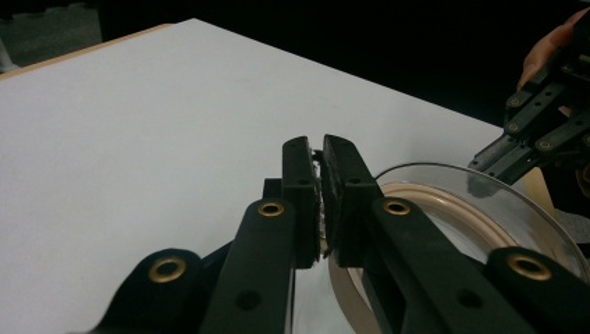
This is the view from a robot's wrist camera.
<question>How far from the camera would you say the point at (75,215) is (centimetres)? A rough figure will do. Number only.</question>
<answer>20</answer>
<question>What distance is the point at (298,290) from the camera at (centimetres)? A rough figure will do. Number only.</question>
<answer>19</answer>
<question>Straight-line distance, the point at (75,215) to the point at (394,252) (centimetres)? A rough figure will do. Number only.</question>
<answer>21</answer>
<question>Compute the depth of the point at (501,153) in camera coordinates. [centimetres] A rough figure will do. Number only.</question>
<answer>20</answer>
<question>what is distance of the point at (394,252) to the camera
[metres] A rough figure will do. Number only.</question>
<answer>0.06</answer>
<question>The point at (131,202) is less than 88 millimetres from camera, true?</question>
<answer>No.</answer>
